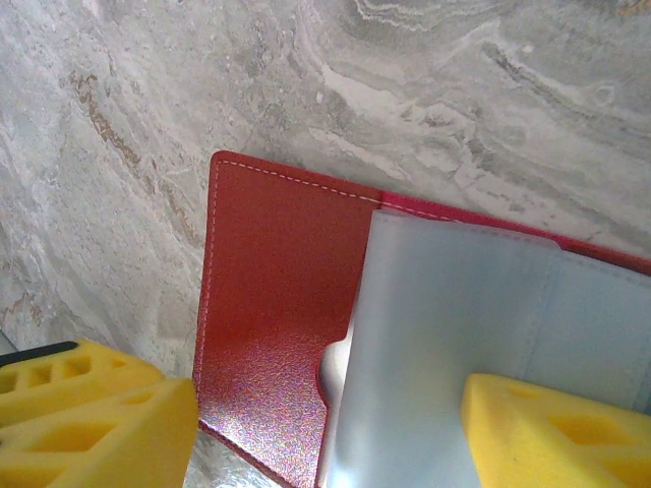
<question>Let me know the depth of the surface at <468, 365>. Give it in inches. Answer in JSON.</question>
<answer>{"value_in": 3.4}</answer>
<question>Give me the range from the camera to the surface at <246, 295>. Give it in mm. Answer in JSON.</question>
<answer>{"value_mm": 125}</answer>
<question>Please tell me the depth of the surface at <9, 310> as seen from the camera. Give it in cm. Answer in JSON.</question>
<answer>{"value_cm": 32.2}</answer>
